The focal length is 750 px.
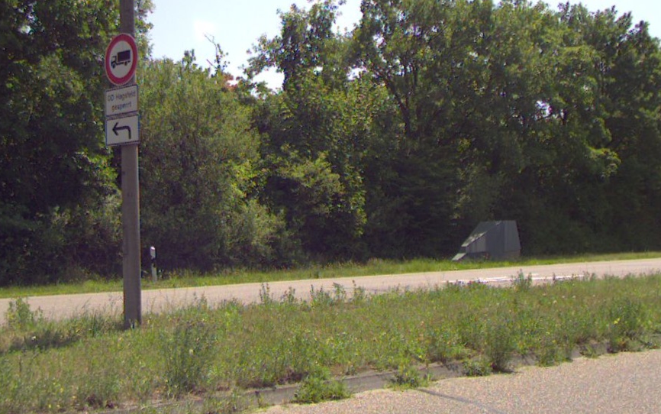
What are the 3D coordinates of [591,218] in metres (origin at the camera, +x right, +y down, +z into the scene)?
(14.24, 0.64, 45.31)

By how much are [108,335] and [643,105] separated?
41727 millimetres

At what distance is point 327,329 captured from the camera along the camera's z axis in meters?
8.39

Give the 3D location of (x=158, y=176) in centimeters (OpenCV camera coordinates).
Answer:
(-575, -100, 2452)

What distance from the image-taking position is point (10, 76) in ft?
73.6

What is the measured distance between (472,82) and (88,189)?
2052 centimetres

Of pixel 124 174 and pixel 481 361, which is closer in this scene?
pixel 481 361

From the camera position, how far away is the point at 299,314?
31.3ft

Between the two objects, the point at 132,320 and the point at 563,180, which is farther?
the point at 563,180

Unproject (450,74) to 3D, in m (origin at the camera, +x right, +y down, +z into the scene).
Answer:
(4.90, -5.37, 33.09)

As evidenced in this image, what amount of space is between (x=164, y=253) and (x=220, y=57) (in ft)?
30.7

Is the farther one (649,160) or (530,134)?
(649,160)

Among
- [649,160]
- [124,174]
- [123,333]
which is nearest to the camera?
[123,333]

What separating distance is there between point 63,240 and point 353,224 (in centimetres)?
1157

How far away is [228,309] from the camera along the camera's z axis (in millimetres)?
8901

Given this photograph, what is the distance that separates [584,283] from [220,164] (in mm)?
17017

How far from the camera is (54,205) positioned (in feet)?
70.7

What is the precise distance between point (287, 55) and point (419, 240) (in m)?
9.54

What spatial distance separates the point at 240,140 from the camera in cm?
2583

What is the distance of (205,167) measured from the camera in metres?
24.2

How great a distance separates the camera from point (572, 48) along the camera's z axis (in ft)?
130

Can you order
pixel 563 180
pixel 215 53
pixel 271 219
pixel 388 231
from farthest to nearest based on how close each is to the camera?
1. pixel 563 180
2. pixel 388 231
3. pixel 215 53
4. pixel 271 219

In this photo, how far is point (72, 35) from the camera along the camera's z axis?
20092 millimetres
